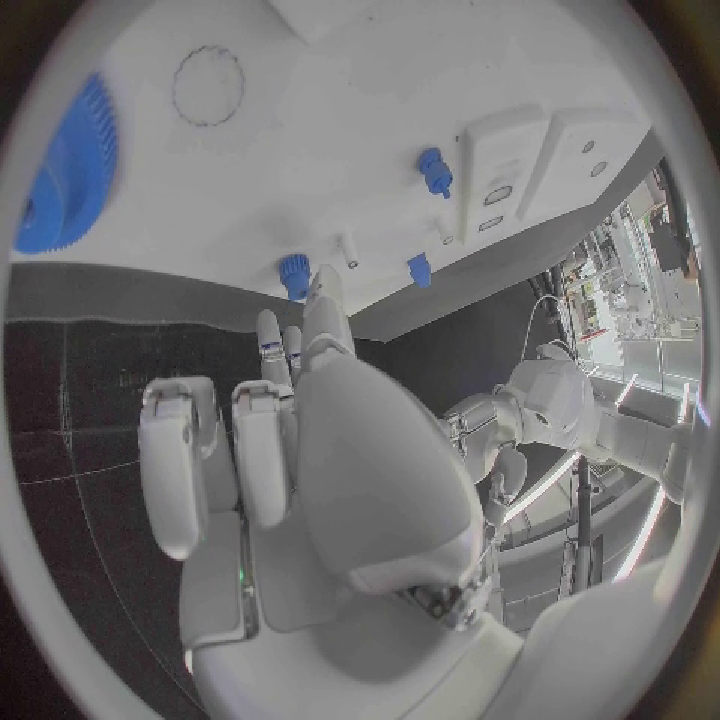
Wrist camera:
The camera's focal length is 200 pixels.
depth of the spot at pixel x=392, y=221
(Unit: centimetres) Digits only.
13.2
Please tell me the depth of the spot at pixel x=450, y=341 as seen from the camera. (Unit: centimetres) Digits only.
82.6
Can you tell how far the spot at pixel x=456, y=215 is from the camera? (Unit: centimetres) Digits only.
14.1
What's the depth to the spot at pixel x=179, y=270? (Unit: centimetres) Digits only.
9.4
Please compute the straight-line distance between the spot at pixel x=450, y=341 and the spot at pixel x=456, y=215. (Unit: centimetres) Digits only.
76.5
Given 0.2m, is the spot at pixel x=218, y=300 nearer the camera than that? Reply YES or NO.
YES
